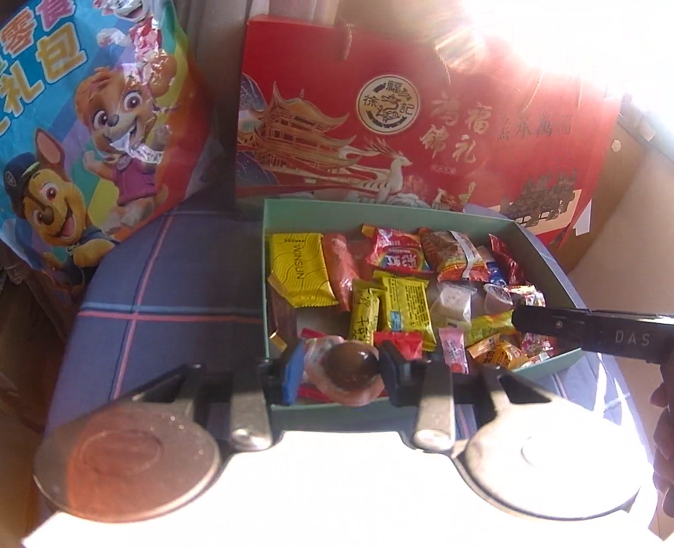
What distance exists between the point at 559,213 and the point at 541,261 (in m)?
0.371

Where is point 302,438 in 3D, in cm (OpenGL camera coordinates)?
(-0.8, -3.7, -6.1)

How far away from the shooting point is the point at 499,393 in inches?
2.99

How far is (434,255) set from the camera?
0.377 meters

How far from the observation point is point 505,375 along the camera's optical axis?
3.41 inches

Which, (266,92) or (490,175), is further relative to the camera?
(490,175)

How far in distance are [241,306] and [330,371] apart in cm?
18.1

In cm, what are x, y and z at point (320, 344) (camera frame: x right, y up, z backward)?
(-1.0, -3.8, -16.0)

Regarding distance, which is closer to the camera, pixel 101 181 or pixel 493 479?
pixel 493 479

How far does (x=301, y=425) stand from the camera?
0.708 ft

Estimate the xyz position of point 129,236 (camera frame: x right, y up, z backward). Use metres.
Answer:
(-0.269, 0.044, -0.336)

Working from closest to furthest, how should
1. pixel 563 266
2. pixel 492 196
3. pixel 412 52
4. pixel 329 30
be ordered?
pixel 329 30, pixel 412 52, pixel 492 196, pixel 563 266

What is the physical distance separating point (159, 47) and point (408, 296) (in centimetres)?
40.2

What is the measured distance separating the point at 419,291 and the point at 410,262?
4.5 centimetres

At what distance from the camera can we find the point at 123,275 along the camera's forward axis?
0.293 m

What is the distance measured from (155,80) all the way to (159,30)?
65 millimetres

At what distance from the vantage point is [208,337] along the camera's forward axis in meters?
0.270

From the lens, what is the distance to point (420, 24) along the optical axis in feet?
1.000

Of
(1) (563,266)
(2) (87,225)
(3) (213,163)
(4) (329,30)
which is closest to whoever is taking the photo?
(4) (329,30)

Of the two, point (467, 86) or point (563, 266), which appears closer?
point (467, 86)

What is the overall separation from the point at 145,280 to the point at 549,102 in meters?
0.673

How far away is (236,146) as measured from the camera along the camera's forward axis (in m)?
0.318

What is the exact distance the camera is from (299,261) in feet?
1.076
